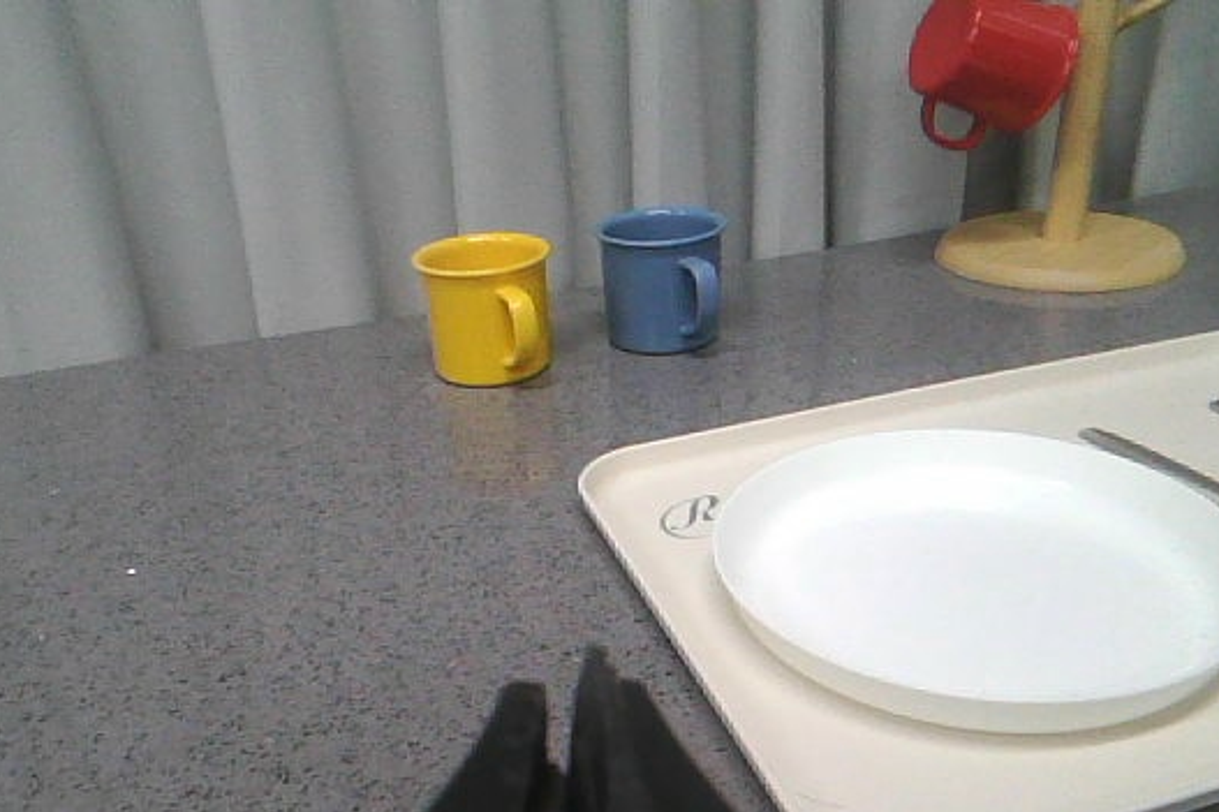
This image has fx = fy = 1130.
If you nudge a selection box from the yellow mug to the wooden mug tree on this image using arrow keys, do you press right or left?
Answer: right
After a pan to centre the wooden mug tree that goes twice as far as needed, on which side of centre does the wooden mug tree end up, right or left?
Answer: left
